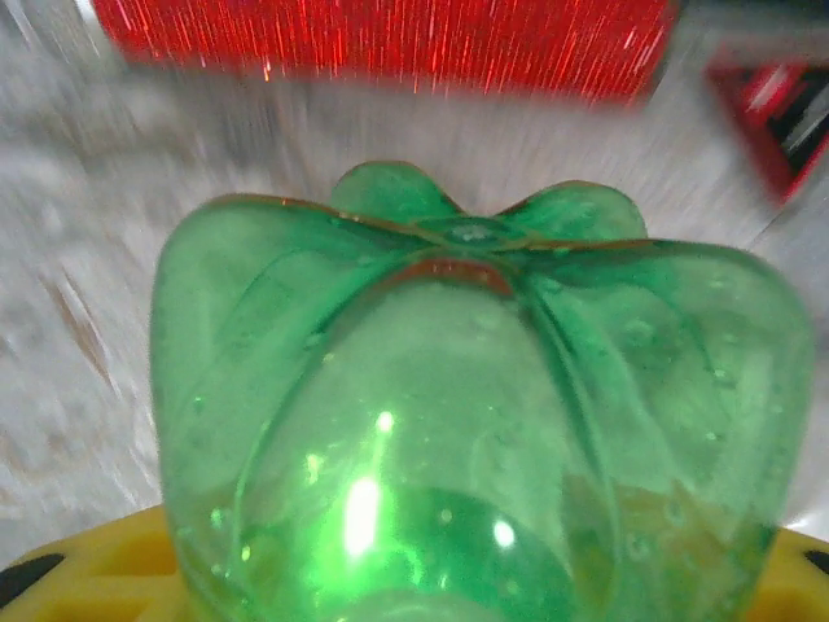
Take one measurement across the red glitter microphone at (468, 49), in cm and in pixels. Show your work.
True size ≈ 18.2 cm
Edges: (118, 49), (663, 49)
Size in the image = 663 - 118 = 545 px
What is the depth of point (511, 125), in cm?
19.0
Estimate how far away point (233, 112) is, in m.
0.202
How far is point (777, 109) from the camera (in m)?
0.173
